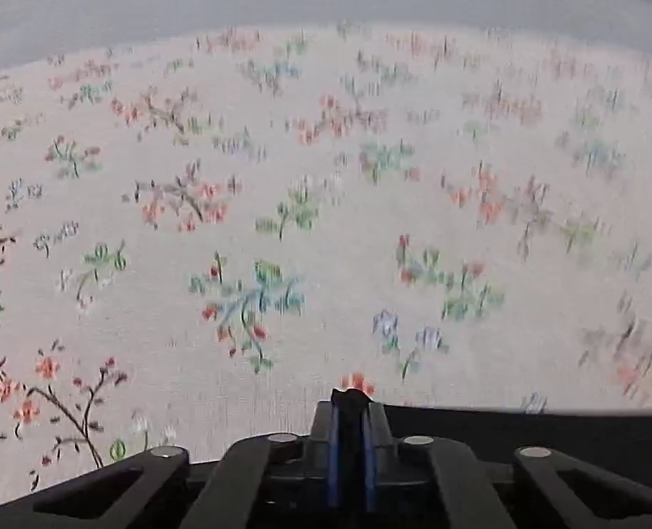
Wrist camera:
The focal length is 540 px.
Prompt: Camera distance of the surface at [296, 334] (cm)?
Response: 20.3 centimeters

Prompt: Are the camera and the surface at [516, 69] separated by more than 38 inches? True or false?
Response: false

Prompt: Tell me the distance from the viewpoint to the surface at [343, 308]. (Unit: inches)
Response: 8.3 inches

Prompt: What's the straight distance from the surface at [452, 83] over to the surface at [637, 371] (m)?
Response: 0.251 meters

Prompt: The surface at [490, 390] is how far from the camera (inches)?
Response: 7.1 inches

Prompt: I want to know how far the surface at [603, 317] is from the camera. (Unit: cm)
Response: 19.9 centimeters

